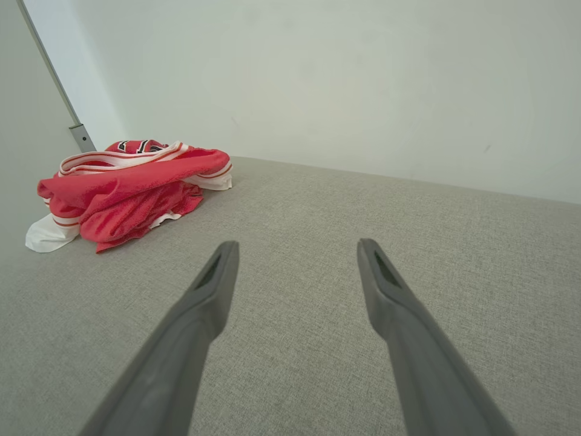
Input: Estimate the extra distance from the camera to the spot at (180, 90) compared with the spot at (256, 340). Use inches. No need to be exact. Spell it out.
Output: Twenty-five inches.
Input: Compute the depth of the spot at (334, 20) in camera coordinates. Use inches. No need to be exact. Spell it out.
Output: Twenty-one inches.
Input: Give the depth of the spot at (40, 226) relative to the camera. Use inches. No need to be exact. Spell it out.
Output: Sixteen inches.
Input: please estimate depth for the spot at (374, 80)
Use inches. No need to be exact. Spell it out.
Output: Twenty-two inches.
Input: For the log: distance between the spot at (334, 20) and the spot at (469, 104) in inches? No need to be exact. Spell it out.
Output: Eleven inches.
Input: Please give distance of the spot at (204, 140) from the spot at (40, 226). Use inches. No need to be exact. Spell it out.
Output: Twenty-one inches.
